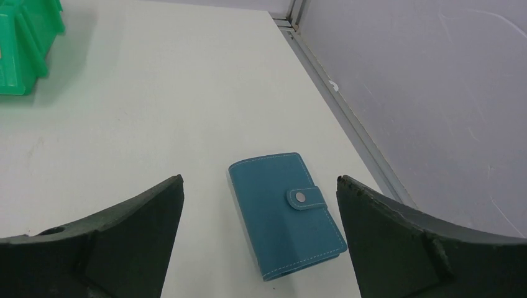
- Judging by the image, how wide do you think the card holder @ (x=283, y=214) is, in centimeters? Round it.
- About 7 cm, judging by the image.
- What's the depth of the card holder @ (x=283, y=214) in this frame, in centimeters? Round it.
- 23 cm from the camera.
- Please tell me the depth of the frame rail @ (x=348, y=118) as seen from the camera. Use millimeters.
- It's roughly 418 mm from the lens.
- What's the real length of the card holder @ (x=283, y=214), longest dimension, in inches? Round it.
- Somewhere around 4 in.
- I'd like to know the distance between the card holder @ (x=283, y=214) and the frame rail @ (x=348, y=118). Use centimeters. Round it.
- About 25 cm, straight-line.
